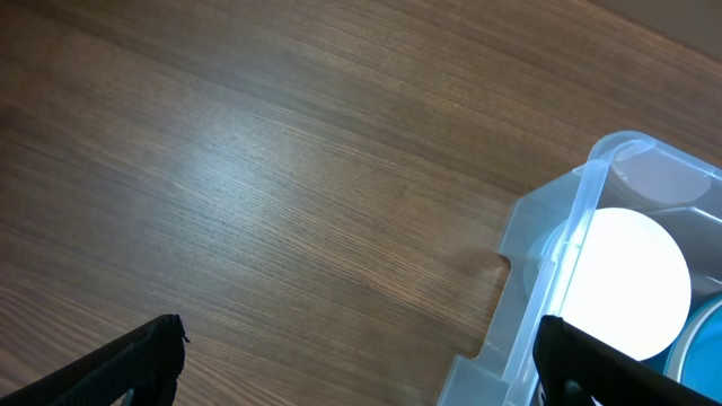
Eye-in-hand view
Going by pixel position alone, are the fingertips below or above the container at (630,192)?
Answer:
below
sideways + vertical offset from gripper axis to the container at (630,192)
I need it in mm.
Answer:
right by 214; down by 47
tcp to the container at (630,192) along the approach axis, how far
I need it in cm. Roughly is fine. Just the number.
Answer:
19
